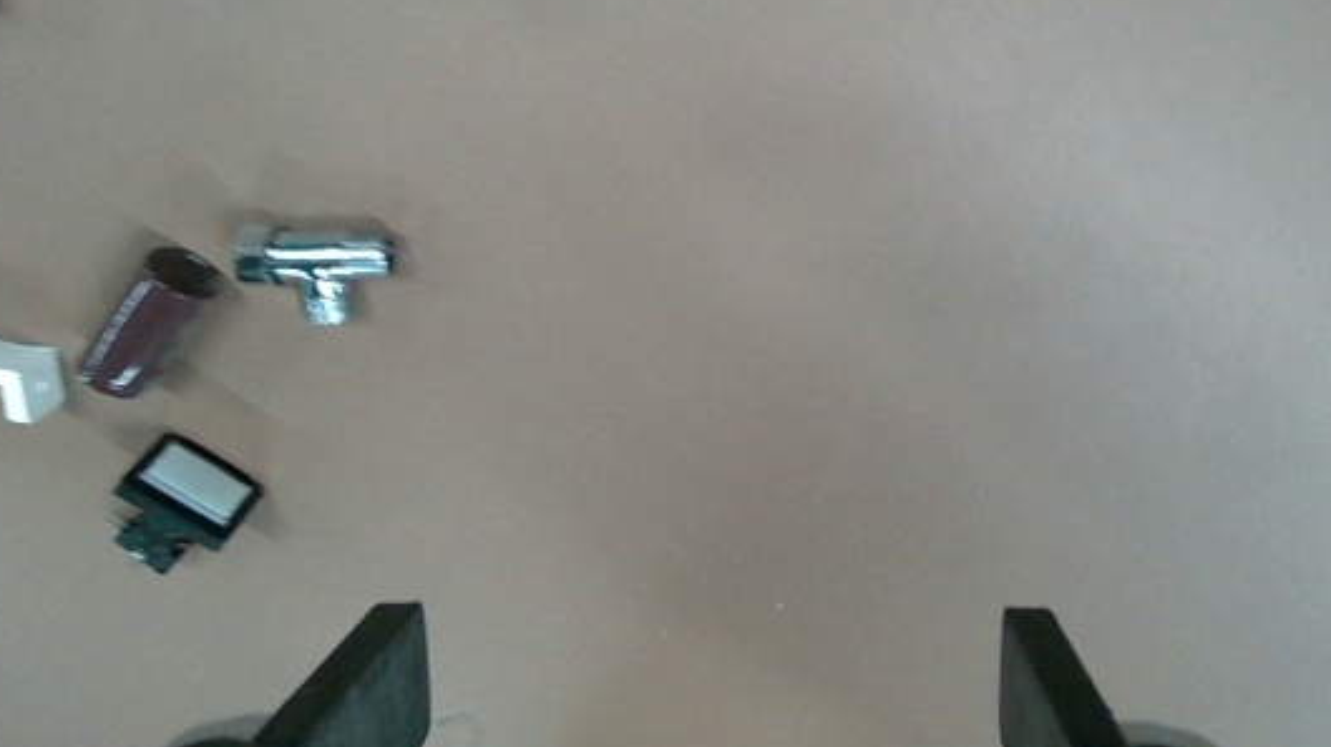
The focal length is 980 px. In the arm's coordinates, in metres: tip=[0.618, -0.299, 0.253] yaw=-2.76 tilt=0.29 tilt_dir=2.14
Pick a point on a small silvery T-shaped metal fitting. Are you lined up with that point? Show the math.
Small silvery T-shaped metal fitting: at (323, 262)
Where the gripper would land: (713, 214)
Gap right in the picture ~ -0.155 m
Gap up in the picture ~ -0.008 m
Picture right, in the arm's axes = (cos(yaw), sin(yaw)) = (cos(-2.76), sin(-2.76)) = (-0.928, -0.372)
Picture up, in the arm's axes = (-sin(yaw), cos(yaw)) = (0.372, -0.928)
Move = gap right * picture right + gap up * picture up = -0.155 * (-0.928, -0.372) + (-0.008) * (0.372, -0.928) = (0.141, 0.065) m
Goal = tip + move = (0.618, -0.299) + (0.141, 0.065) = (0.759, -0.234) m
Length of the move = sqrt(0.141**2 + 0.065**2) = 0.155 m
Lined up (within 0.02 m)? 0.155 >= 0.02, so no
